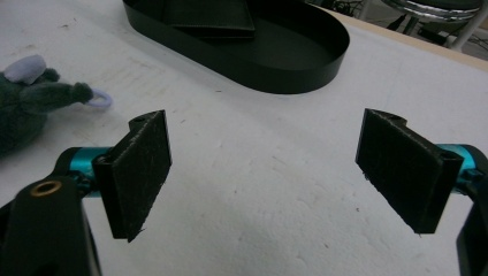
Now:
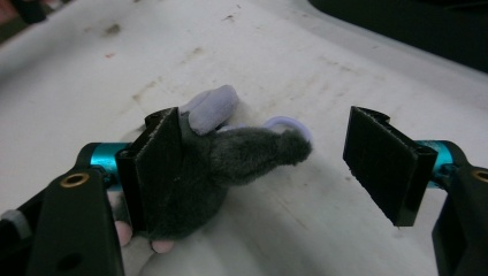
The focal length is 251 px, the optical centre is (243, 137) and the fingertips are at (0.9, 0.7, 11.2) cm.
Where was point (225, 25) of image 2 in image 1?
[60, 31]
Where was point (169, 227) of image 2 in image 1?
out of view
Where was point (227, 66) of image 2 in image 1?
[57, 59]
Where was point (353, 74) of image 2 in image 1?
[147, 68]
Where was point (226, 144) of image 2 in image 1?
[33, 87]
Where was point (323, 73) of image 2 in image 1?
[129, 67]
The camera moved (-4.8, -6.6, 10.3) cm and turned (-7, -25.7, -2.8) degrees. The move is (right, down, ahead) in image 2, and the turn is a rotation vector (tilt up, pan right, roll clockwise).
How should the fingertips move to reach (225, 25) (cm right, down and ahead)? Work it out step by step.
Match in image 1: (60, 31)
Lens distortion: small, but there's too little parallax to triangulate reliably
Depth by eye ≈ 24.0 cm
Right of the camera = (x - centre x) * depth / focal length = (225 - 243) * 24.0 / 251 = -1.7 cm
Down from the camera = (y - centre y) * depth / focal length = (25 - 137) * 24.0 / 251 = -10.7 cm
From the fingertips = (right, down, depth) - fingertips = (-1.7, -10.7, 24.0) - (0.9, 0.7, 11.2) = (-2.6, -11.4, 12.8) cm
Would closing now pinch that exact spot? no
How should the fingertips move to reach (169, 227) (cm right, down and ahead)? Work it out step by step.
Match in image 1: out of view, so can't triangulate
Depth by eye ≈ 11.3 cm
Right of the camera = (x - centre x) * depth / focal length = (169 - 243) * 11.3 / 251 = -3.3 cm
Down from the camera = (y - centre y) * depth / focal length = (227 - 137) * 11.3 / 251 = 4.1 cm
From the fingertips = (right, down, depth) - fingertips = (-3.3, 4.1, 11.3) - (0.9, 0.7, 11.2) = (-4.2, 3.4, 0.1) cm
Would closing now pinch that exact spot? no
